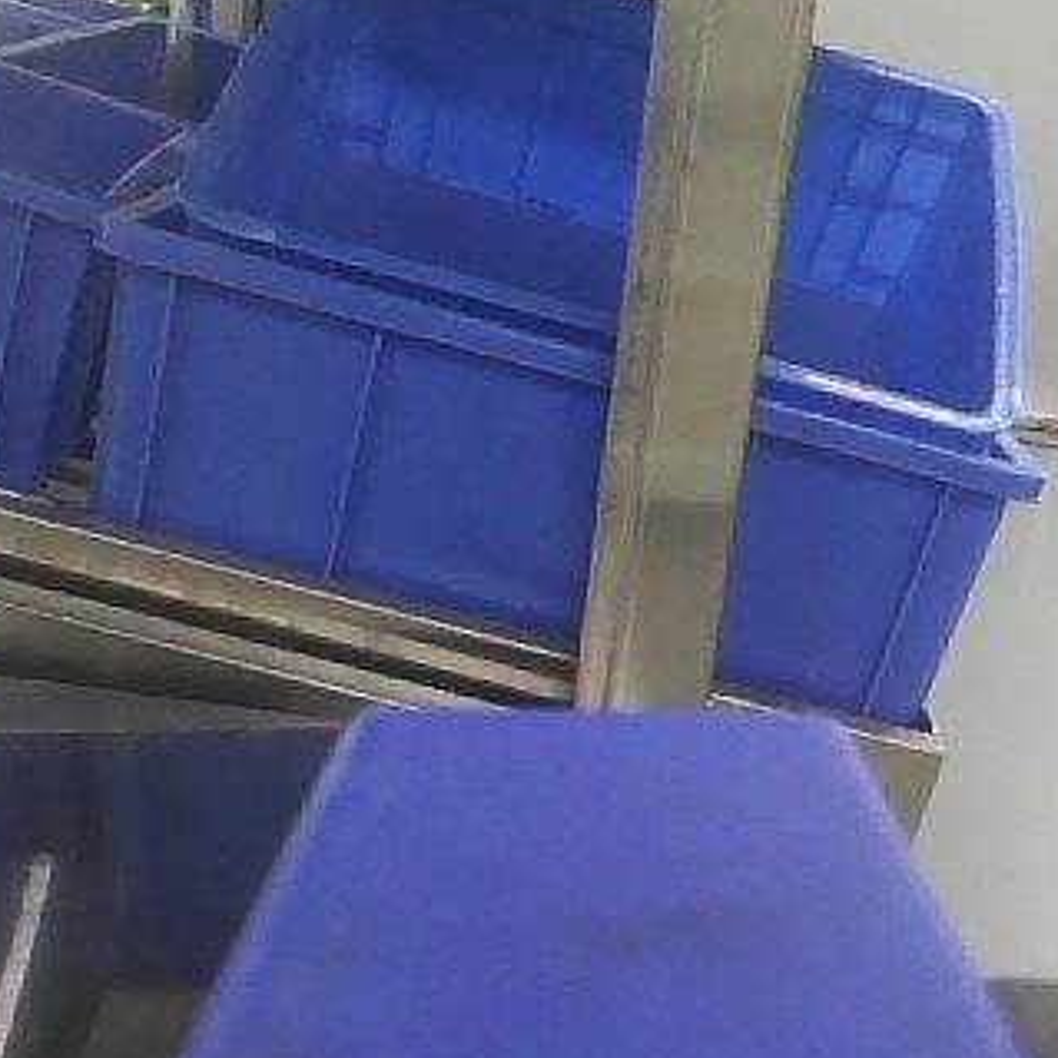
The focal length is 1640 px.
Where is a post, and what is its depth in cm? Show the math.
Pixel: (708, 306)
Endpoints: (623, 295), (767, 317)
Size in the image = sqrt((767 - 623)^2 + (317 - 295)^2) = 146 px
Physical size ≈ 6.4 cm
Depth = focal length * physical size / size in the image = 1640 * 6.4 / 146 = 71.9 cm
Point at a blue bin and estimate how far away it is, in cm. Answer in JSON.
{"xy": [529, 343], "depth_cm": 79.3}
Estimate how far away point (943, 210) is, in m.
1.061
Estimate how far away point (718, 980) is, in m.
0.082
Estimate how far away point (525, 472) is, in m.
0.826
